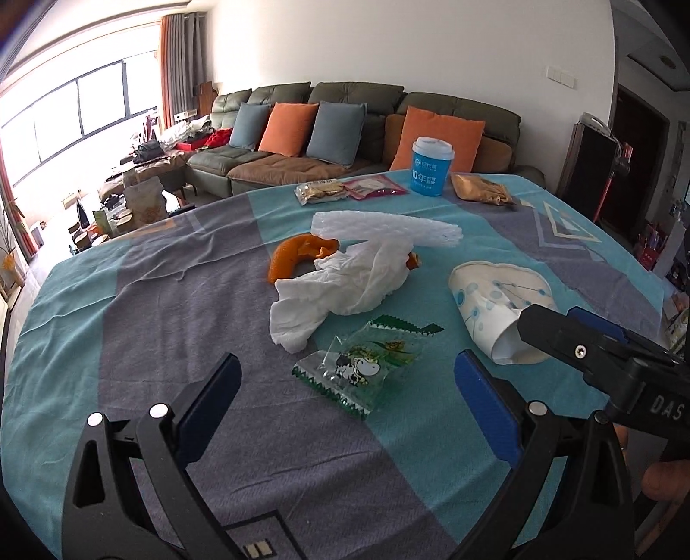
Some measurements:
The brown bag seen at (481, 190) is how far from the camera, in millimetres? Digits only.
370
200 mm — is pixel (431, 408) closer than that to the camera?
Yes.
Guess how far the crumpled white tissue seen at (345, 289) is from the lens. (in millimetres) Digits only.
178
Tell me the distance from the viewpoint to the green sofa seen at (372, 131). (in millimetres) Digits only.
1344
